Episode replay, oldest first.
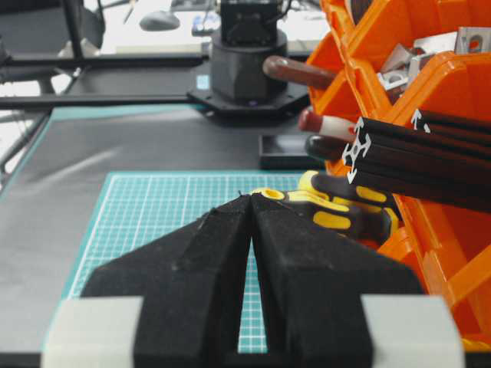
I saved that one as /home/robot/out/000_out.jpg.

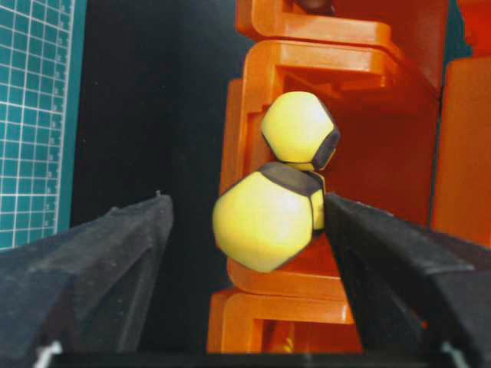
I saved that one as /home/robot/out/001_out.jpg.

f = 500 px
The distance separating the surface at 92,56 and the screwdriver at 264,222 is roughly 22.3 cm.
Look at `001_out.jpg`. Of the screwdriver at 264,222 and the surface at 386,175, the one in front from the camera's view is the screwdriver at 264,222.
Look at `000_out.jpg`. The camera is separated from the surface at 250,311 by 44.3 cm.
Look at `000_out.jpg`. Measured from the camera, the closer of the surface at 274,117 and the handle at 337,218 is the handle at 337,218.
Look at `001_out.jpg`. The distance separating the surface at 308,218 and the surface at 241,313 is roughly 7.1 cm.
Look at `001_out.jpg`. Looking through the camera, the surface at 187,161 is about 41.0 cm away.
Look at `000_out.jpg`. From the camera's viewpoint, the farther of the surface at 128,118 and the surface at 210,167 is the surface at 128,118.
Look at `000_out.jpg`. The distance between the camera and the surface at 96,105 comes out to 72.9 cm.
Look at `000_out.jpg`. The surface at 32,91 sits 77.0 cm from the camera.
